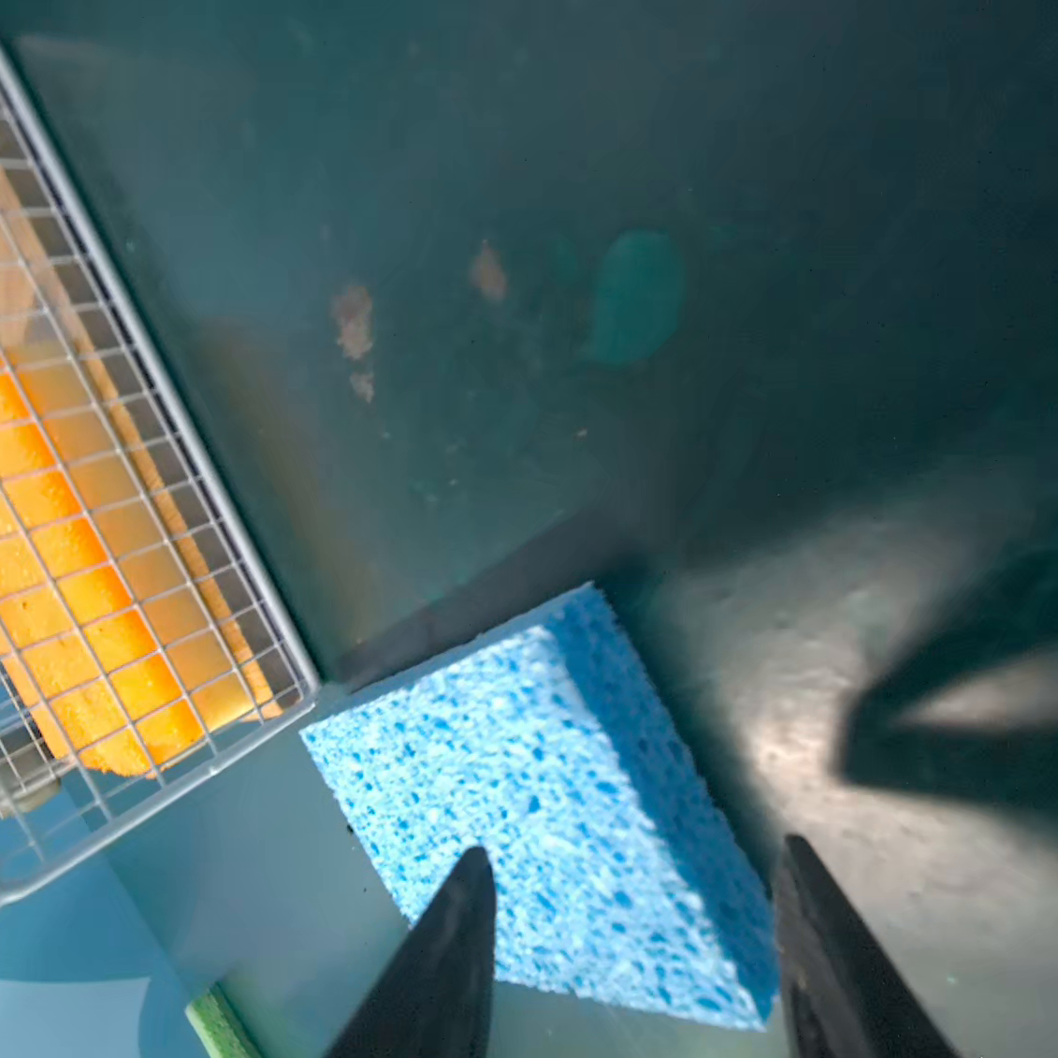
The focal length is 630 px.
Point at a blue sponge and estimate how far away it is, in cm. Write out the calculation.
Position in the image: (520, 750)
Edges: (446, 654), (640, 1009)
Apparent span = sqrt((640 - 446)**2 + (1009 - 654)**2) = 405 px
Physical span ~ 7.8 cm
Depth = focal length * physical span / apparent span = 630 * 7.8 / 405 = 12.1 cm
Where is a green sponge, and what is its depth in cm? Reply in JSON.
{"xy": [227, 1042], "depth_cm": 52.7}
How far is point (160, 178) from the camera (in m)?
0.153
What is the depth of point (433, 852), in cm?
15.9
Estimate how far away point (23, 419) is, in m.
0.166
